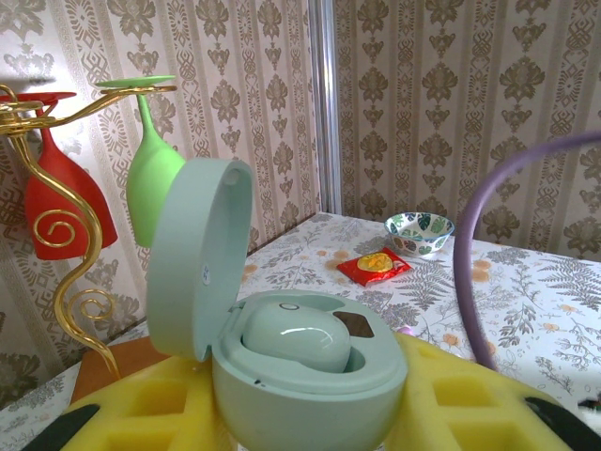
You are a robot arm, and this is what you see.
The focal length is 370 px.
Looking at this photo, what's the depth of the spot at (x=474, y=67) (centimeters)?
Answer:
Close to 66.4 cm.
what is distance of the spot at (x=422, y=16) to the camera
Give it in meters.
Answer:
0.684 m or so.
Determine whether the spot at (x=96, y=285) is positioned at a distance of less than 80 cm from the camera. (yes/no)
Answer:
yes
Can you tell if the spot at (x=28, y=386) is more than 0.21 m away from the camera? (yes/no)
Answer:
yes
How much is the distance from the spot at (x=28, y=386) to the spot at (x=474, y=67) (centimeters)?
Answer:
85.1 cm
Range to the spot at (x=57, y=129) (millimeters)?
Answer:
Estimated at 441 mm.
